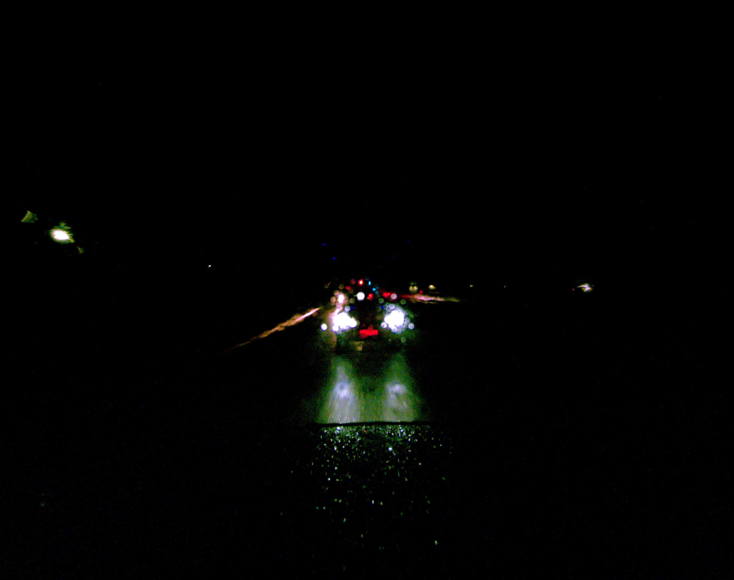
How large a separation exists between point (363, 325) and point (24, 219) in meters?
41.3

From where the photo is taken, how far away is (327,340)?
905cm

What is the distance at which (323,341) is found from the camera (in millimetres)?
8933

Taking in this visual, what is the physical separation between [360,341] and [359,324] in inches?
17.3

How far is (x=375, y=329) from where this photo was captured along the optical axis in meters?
6.98

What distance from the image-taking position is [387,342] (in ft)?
27.2

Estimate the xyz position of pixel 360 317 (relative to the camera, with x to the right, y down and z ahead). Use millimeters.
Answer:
(-222, 662, 7077)

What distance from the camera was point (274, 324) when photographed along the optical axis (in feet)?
42.9

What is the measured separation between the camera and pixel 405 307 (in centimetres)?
2448

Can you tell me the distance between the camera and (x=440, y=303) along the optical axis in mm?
27535

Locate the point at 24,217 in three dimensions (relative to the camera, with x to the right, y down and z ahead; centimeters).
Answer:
(-3505, -769, 2624)

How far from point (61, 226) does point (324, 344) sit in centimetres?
6193

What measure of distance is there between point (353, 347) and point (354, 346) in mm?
253

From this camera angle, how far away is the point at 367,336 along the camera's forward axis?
6733mm

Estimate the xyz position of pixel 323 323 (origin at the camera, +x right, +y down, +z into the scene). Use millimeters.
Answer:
(-2449, 1665, 14108)

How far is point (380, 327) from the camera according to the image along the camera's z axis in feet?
24.5
